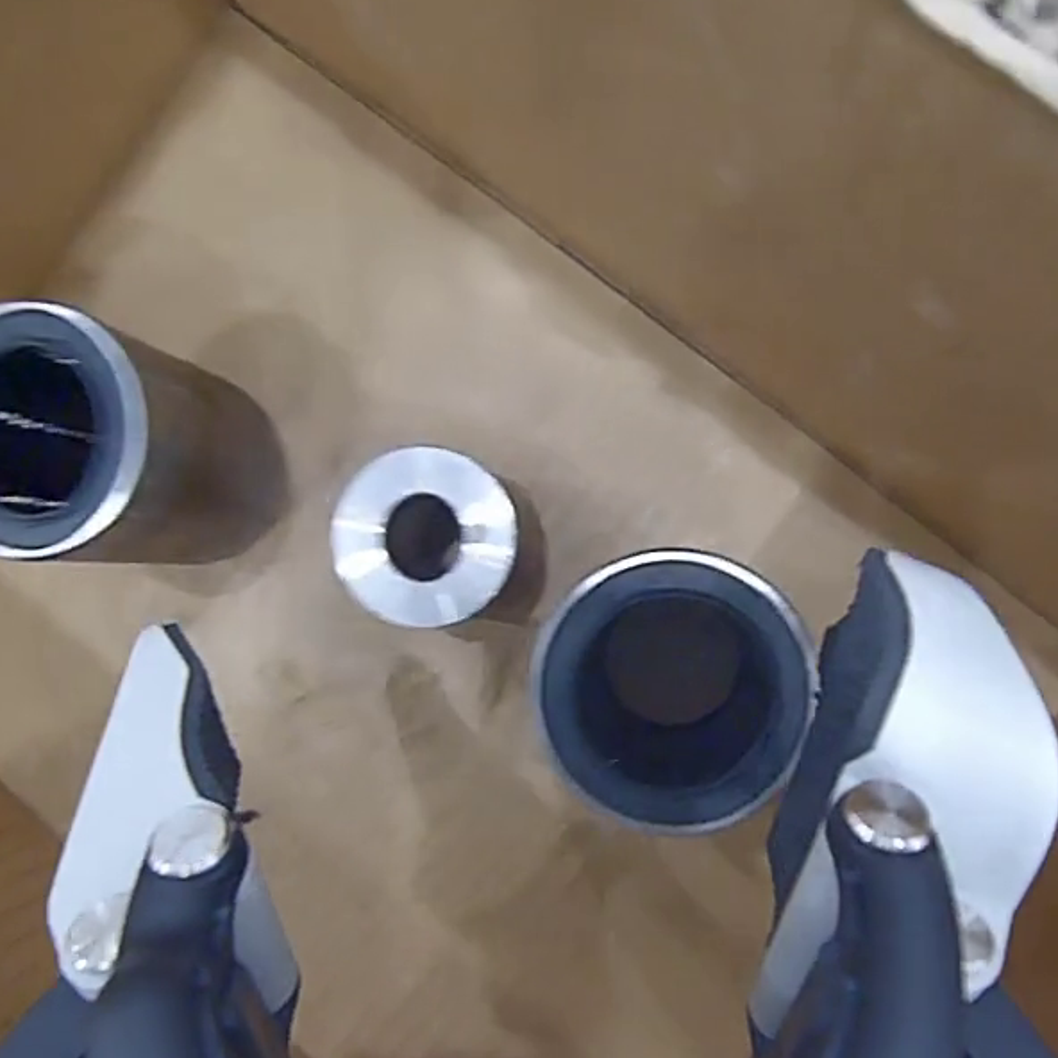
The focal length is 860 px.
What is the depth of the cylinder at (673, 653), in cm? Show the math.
Actual size ≈ 4.9 cm
Opposite edges: (673, 551), (673, 831)
Apparent size = 831 − 551 = 280 px
Depth = focal length × actual size / apparent size = 860 × 4.9 / 280 = 15.1 cm
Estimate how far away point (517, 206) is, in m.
0.215
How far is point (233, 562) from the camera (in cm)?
23.4
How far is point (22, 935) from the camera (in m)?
0.206
